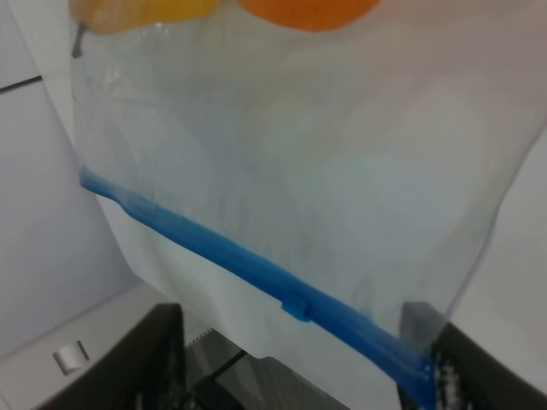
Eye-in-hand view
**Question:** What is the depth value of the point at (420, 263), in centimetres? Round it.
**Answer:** Approximately 24 cm.

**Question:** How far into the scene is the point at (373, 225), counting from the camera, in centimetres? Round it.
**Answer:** Roughly 25 cm from the viewpoint.

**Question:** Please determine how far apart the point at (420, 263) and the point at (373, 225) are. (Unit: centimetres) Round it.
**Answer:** Estimated: 3 cm.

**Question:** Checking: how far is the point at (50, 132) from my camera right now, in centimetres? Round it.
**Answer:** The point at (50, 132) sits about 70 cm away.

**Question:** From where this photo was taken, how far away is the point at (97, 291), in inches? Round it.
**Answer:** About 34 in from the camera.

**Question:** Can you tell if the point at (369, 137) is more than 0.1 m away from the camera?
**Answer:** yep

